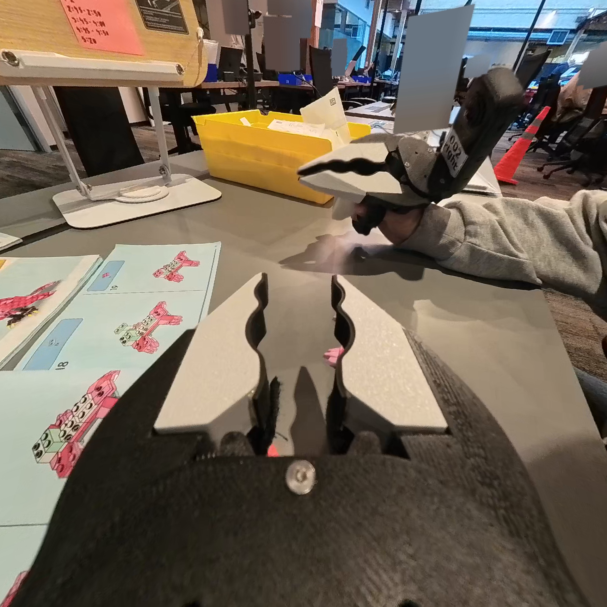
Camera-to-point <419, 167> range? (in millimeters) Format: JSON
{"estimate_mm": 265}

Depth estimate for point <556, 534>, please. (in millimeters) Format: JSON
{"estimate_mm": 136}

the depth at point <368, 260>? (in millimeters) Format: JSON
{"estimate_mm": 329}

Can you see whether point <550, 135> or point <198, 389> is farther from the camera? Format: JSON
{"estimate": "point <550, 135>"}

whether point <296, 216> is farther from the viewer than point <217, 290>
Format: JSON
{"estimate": true}

